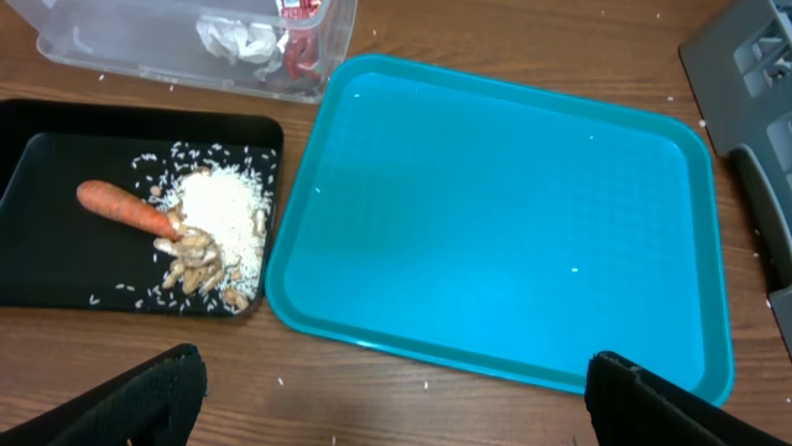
Photographed from the same distance, which would take up fewer pixels in the image, the teal tray near (499,242) or the carrot?

the carrot

Is the arm more likely to bump nearby things while moving the carrot than while moving the teal tray near (499,242)?

no

